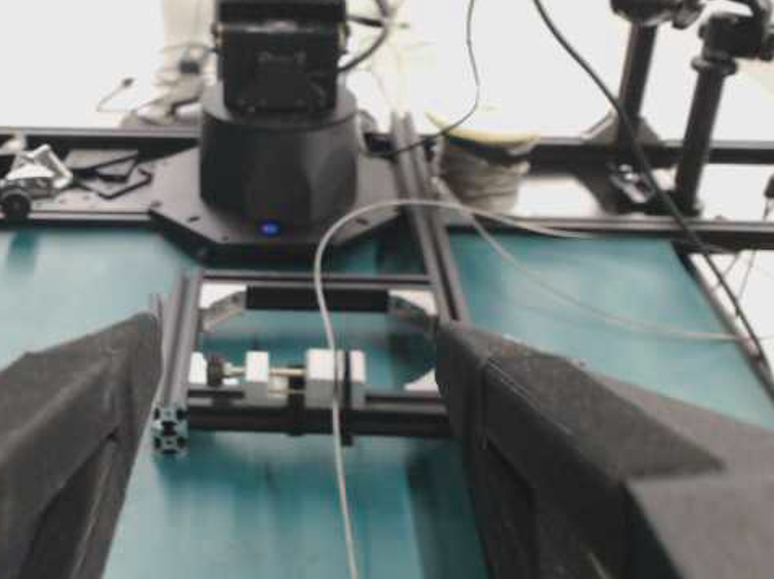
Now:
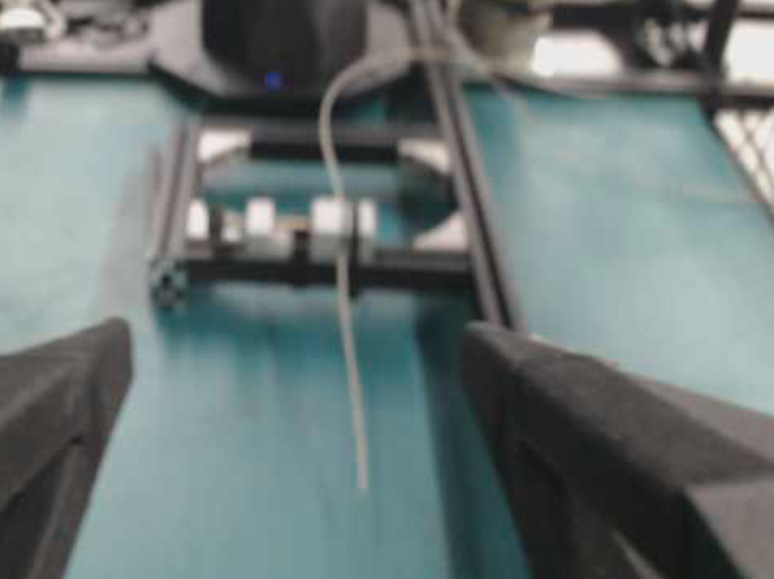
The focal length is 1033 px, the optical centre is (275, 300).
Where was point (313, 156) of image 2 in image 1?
[308, 305]
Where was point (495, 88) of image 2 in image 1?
[479, 231]
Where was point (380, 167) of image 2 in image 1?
[371, 313]
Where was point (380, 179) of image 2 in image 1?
[371, 324]
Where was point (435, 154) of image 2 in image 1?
[423, 297]
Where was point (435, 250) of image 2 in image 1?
[424, 393]
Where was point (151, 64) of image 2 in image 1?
[153, 214]
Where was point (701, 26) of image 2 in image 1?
[673, 169]
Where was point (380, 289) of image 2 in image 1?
[373, 436]
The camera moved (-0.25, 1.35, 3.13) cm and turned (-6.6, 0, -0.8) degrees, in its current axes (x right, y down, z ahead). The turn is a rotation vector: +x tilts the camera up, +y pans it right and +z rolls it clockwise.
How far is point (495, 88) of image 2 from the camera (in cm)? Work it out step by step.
In image 1: (479, 231)
Lens distortion: small
Corrected for the turn = (479, 231) rotated by (6.6, 0, 0.8) degrees = (484, 113)
Disparity in y = 113 - 88 = 25 px
Pixels from centre = 113 - 300 = -187 px
Depth = (focal length · move down - pixels from centre · move ahead) / disparity = (1033 · 1.35 - (-187) · 3.13) / 25 = (1394.55 - (-585.31)) / 25 = 1979.86 / 25 = 79.2 cm
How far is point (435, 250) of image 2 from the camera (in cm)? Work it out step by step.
In image 1: (424, 393)
Lens distortion: small
Corrected for the turn = (424, 393) rotated by (6.6, 0, 0.8) degrees = (423, 276)
Disparity in y = 276 - 250 = 26 px
Pixels from centre = 276 - 300 = -24 px
Depth = (focal length · move down - pixels from centre · move ahead) / disparity = (1033 · 1.35 - (-24) · 3.13) / 26 = (1394.55 - (-75.12)) / 26 = 1469.67 / 26 = 56.5 cm
